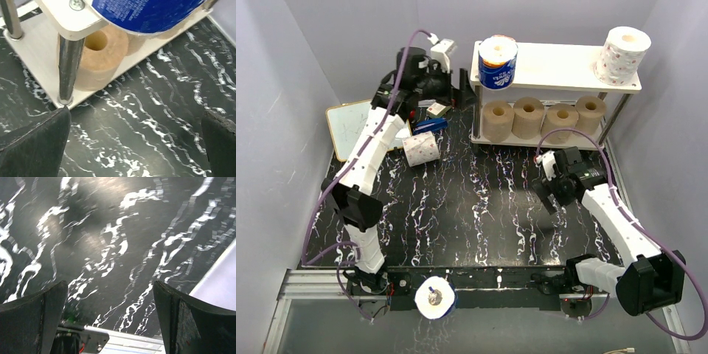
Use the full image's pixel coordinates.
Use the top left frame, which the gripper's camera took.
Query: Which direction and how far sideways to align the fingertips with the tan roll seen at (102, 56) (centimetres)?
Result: 5.6 left
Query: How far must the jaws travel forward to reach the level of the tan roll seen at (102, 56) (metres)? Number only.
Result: 0.182
